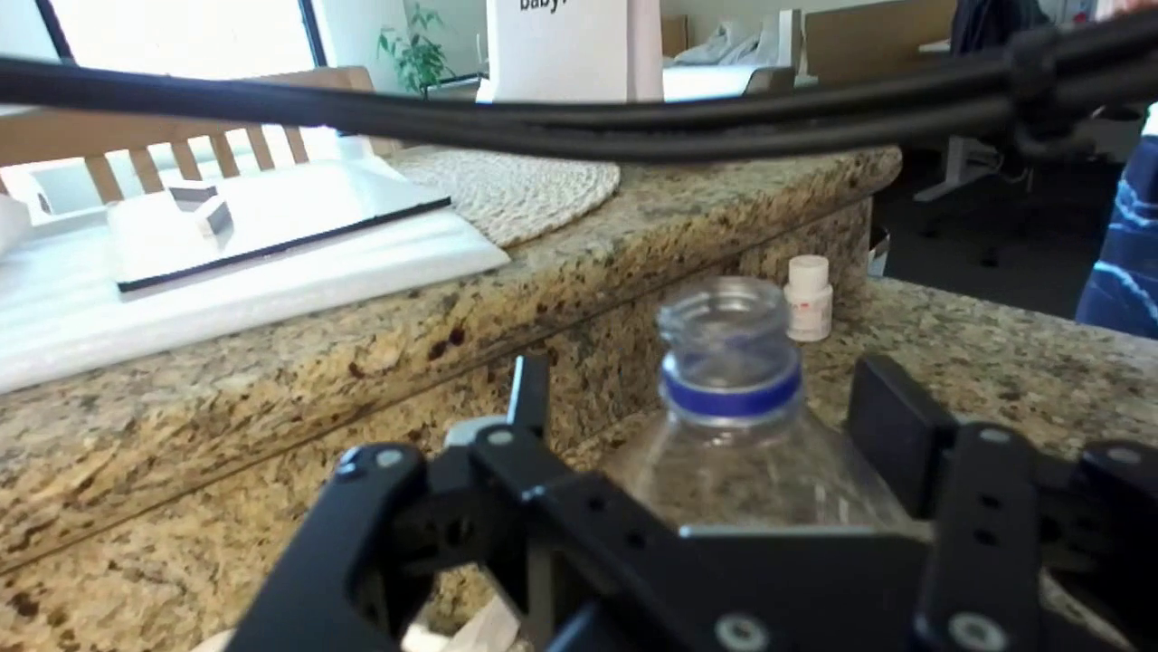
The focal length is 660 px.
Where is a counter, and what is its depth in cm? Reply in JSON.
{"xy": [987, 363], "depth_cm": 43.6}
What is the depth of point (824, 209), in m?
0.483
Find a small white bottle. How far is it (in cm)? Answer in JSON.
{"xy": [809, 312], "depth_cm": 47.6}
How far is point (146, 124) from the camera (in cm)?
77.3
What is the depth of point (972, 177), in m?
3.520
